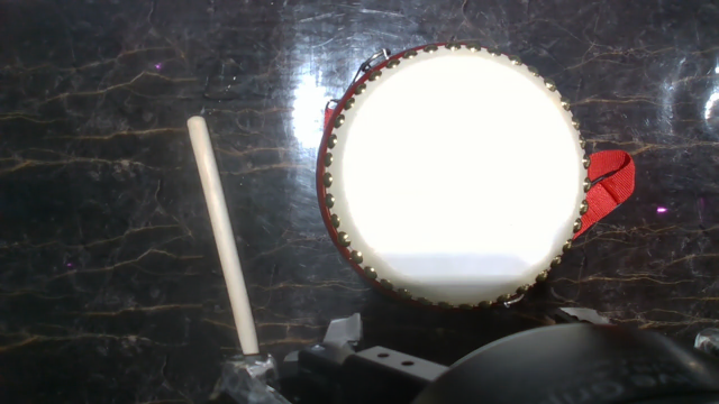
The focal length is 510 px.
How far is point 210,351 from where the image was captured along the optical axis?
427mm

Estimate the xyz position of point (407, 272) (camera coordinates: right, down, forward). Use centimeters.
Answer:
(2.5, 4.1, 31.3)

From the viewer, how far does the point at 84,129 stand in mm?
424

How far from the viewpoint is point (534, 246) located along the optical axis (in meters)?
0.312

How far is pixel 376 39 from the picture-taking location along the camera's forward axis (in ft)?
1.382

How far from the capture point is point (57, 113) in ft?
1.390

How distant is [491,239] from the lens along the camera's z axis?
311 mm

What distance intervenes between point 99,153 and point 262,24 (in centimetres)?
17.3

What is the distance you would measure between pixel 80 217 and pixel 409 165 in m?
0.291

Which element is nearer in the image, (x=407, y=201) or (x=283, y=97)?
(x=407, y=201)

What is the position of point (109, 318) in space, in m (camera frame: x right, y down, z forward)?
(-0.216, 0.095, 0.428)

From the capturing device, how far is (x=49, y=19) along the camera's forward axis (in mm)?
422

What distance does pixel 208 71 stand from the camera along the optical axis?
42.2 cm

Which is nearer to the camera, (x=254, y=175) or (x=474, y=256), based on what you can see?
(x=474, y=256)

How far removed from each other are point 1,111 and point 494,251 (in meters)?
0.413

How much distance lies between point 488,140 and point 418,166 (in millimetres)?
45

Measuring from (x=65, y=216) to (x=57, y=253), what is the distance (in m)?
0.032

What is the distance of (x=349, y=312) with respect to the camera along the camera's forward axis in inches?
16.77

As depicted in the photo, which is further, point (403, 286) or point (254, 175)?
point (254, 175)

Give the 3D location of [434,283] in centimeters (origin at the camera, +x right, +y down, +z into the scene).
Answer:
(4.1, 4.8, 31.4)

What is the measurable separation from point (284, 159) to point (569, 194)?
0.225m
